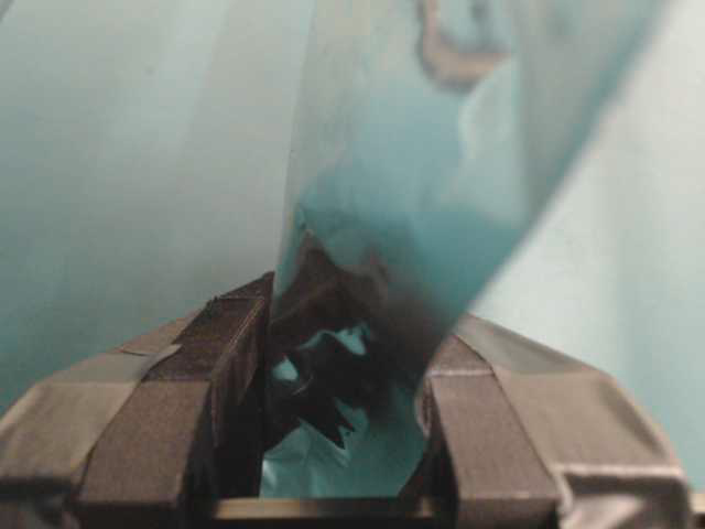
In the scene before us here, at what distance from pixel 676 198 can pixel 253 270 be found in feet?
0.40

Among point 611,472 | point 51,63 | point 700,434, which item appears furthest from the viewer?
point 51,63

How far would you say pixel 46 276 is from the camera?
0.533ft

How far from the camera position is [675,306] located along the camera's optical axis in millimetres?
179

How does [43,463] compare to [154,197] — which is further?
[154,197]

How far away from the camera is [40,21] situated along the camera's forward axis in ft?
0.67

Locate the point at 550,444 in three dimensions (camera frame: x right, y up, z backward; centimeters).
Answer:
(2.2, -1.9, -7.3)

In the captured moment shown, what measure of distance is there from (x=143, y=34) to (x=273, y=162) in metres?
0.06

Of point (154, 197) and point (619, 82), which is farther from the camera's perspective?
point (619, 82)

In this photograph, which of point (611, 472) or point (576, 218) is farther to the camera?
point (576, 218)

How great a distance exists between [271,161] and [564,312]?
8.5cm

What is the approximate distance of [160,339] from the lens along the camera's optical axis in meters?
0.10

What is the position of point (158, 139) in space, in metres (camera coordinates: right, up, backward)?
(-0.049, 0.032, -0.187)

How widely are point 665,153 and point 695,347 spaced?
0.209 ft

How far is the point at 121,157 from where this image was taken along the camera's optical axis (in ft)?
0.60

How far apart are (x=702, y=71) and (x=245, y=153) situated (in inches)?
6.06

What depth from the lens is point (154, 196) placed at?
0.18 metres

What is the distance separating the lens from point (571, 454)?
7.1 cm

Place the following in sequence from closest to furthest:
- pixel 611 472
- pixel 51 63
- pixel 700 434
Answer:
1. pixel 611 472
2. pixel 700 434
3. pixel 51 63

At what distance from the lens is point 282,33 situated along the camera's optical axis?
21.4 cm

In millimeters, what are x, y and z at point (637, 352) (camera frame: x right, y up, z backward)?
(73, -23, -171)

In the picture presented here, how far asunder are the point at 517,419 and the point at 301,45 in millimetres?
161

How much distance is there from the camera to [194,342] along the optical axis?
100 millimetres
